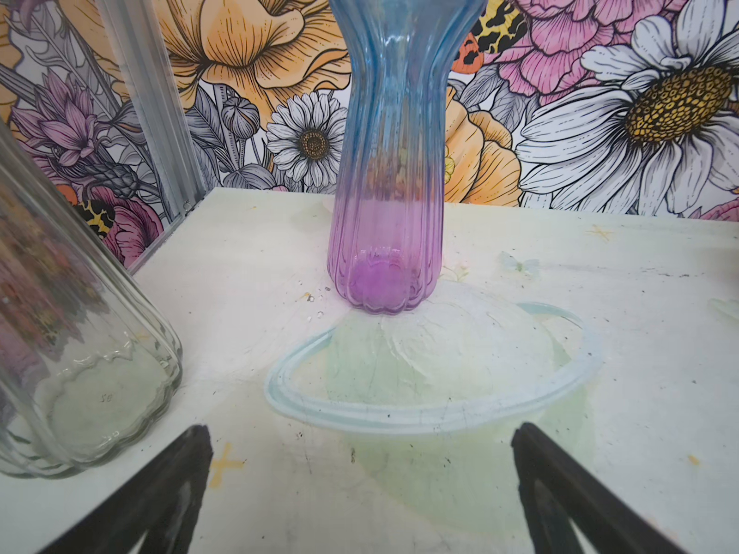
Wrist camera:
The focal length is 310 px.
Of the spot at pixel (451, 518) and the spot at pixel (455, 411), which sits deeper in the scene?
spot at pixel (455, 411)
Does the spot at pixel (532, 162) or the spot at pixel (582, 272) sit farther from the camera?
spot at pixel (532, 162)
what is distance of the spot at pixel (467, 26) to the camera
(Unit: inches) Just the number.
6.6
